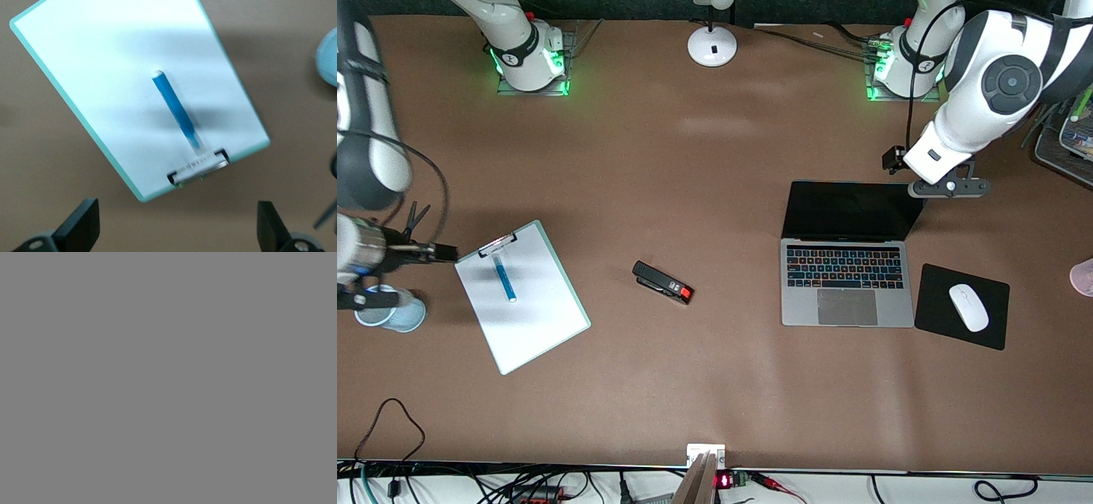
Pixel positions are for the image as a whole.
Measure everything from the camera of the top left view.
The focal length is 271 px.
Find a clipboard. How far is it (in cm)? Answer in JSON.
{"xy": [99, 46], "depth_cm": 34.4}
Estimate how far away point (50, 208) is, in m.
0.432
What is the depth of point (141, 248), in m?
0.458
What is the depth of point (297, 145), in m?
0.388
